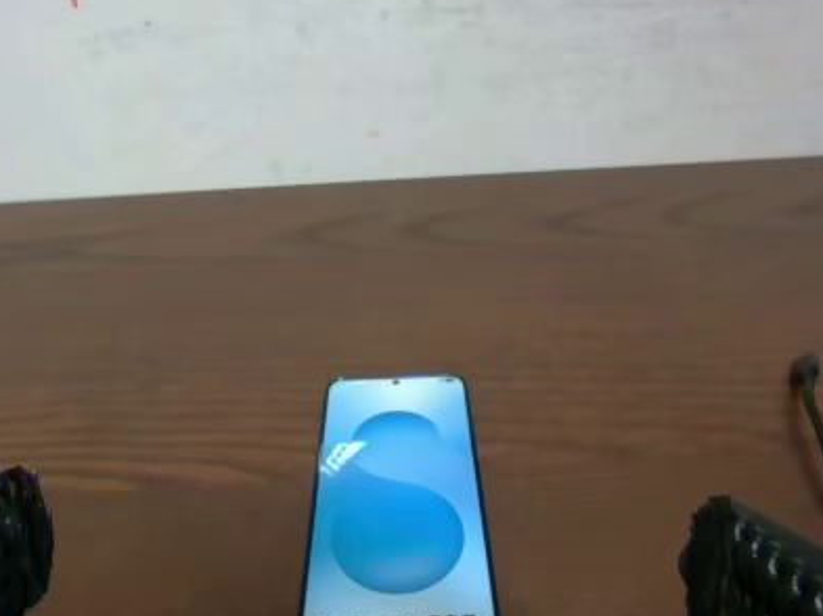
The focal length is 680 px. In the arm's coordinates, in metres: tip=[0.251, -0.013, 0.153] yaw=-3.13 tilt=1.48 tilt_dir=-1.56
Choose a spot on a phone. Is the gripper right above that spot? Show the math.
Phone: pixel (396, 614)
Where the gripper would land: below the image
Error right in the image ~ 0.005 m
Error up in the image ~ 0.088 m
Image right, in the arm's axes = (cos(yaw), sin(yaw)) = (cos(-3.13), sin(-3.13)) = (-1.000, -0.012)
Image up, in the arm's axes = (-sin(yaw), cos(yaw)) = (0.012, -1.000)
Move = error right * image right + error up * image up = 0.005 * (-1.000, -0.012) + 0.088 * (0.012, -1.000) = (-0.004, -0.088) m
Target = tip + move = (0.251, -0.013) + (-0.004, -0.088) = (0.247, -0.101) m
Distance to move = sqrt((-0.004)**2 + (-0.088)**2) = 0.088 m
Lined up (within 0.02 m)? 0.088 >= 0.02, so no
